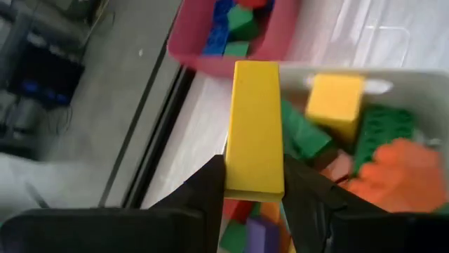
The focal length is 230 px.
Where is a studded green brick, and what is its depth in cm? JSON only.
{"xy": [242, 24], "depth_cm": 26.3}
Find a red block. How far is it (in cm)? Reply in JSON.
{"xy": [237, 208], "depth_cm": 18.0}
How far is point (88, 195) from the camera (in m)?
1.802
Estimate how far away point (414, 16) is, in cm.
20.5
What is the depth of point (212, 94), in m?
0.302
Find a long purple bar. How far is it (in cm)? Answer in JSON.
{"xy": [262, 229], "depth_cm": 16.0}
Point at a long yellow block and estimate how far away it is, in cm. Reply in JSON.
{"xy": [255, 153], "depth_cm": 9.7}
